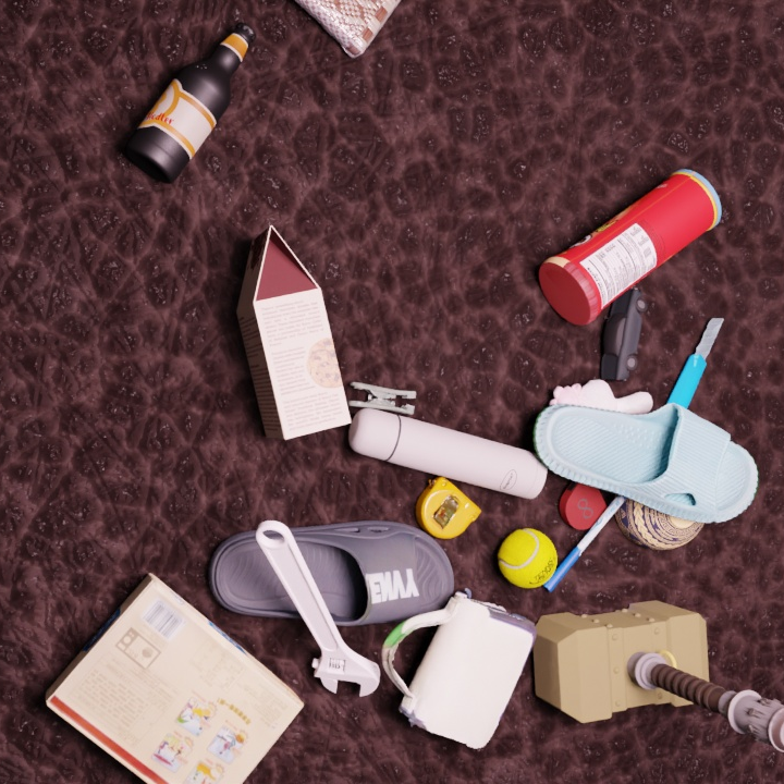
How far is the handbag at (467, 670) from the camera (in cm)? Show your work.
Edges: (485, 601), (427, 731)
Actual size across the line of sight ≈ 15.3 cm
Apparent size = sqrt((485 - 427)^2 + (731 - 601)^2) = 142 px
Focal length ≈ 1000 px
Depth = focal length * actual size / apparent size = 1000 * 15.3 / 142 = 107.7 cm
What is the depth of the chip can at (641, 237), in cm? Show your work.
Edges: (549, 304), (715, 191)
Actual size across the line of sight ≈ 23.3 cm
Apparent size = sqrt((715 - 549)^2 + (304 - 191)^2) = 201 px
Depth = focal length * actual size / apparent size = 1000 * 23.3 / 201 = 115.9 cm
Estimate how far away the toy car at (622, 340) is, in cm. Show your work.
Edges: (634, 287), (617, 381)
Actual size across the line of sight ≈ 11.2 cm
Apparent size = sqrt((634 - 617)^2 + (381 - 287)^2) = 96 px
Depth = focal length * actual size / apparent size = 1000 * 11.2 / 96 = 116.7 cm
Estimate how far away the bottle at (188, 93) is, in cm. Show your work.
Edges: (248, 26), (143, 170)
Actual size across the line of sight ≈ 18.1 cm
Apparent size = sqrt((248 - 143)^2 + (170 - 26)^2) = 178 px
Depth = focal length * actual size / apparent size = 1000 * 18.1 / 178 = 101.7 cm
